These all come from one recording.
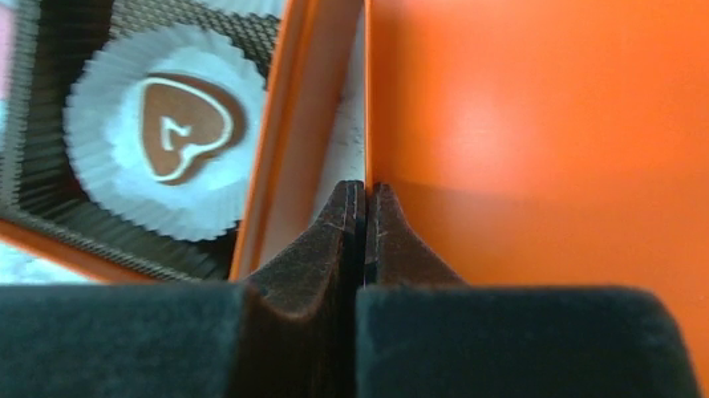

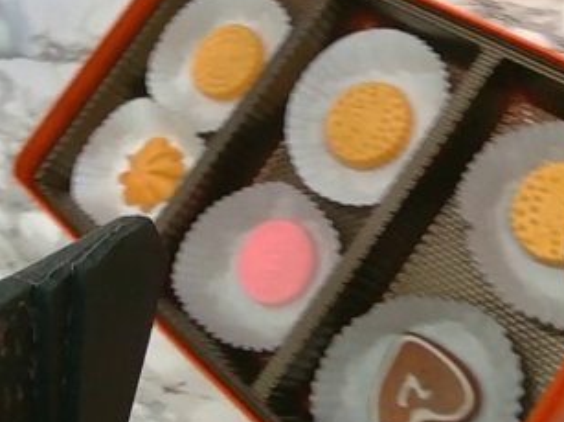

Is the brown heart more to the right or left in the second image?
Right.
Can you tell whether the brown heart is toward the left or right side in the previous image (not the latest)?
Left.
